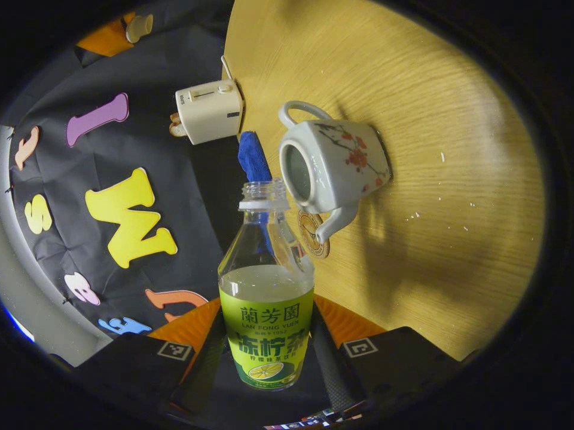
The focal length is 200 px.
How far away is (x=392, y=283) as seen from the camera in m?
0.15

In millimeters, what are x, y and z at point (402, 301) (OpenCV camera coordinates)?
(109, 88, 136)

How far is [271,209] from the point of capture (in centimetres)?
10.0

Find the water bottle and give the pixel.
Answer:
(266, 298)

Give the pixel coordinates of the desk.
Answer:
[450,179]

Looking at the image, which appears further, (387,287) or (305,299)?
(387,287)

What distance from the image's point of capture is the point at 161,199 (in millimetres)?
526

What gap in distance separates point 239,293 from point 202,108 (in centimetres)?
41.8

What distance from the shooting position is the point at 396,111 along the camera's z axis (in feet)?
0.31

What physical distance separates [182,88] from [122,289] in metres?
0.94

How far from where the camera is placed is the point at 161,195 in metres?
0.52

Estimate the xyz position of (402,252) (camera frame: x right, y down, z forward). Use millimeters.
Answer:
(94, 33, 132)

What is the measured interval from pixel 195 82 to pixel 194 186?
0.42 m

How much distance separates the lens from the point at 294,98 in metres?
0.20

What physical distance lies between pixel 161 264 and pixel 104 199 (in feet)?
1.16

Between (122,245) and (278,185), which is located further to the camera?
(122,245)

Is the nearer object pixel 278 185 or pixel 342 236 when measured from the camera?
pixel 278 185

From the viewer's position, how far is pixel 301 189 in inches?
4.76

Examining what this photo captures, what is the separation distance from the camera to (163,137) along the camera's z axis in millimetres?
482

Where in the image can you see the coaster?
[308, 234]
